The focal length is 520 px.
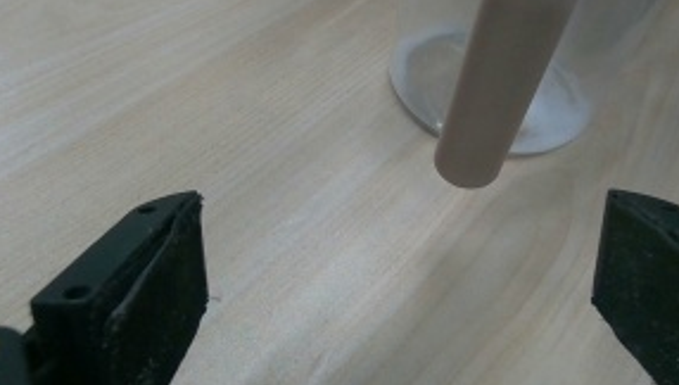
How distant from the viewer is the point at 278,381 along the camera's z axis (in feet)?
0.42

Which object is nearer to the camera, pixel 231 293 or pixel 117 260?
pixel 117 260

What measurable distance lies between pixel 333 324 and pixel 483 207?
6.2 centimetres

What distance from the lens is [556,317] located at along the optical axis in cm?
14.3

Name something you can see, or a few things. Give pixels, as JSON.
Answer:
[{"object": "clear pitcher", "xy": [509, 48]}]

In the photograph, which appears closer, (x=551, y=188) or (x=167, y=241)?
(x=167, y=241)

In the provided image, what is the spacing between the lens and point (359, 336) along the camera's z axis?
13.6 cm

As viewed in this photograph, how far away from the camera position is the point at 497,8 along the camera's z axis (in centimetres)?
10.2

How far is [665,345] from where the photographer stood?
77 mm

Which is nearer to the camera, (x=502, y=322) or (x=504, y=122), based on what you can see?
(x=504, y=122)

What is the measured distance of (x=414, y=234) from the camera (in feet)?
0.51

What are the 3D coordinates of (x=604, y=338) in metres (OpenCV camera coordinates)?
(0.073, 0.040, 0.140)

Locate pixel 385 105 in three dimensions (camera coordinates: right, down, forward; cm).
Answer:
(1.7, -3.2, 18.9)

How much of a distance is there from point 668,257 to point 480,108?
54 millimetres

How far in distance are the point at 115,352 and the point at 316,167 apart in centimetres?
11.1

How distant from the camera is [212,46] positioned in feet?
0.66

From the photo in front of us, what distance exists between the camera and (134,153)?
0.17 metres

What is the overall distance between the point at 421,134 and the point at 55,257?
0.12 m
